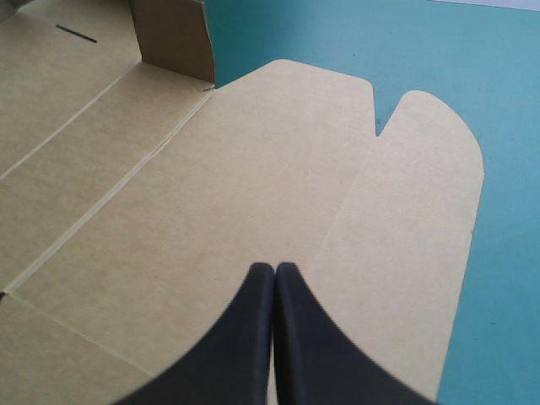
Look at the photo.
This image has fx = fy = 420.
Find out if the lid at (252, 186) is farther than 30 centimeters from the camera Yes
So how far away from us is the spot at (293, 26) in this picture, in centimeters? 60.4 centimeters
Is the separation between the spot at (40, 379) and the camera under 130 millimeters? No
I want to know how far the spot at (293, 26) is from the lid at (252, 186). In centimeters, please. 33.0 centimeters
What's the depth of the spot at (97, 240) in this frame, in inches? 12.9 inches
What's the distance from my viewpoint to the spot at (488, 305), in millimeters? 292 millimeters
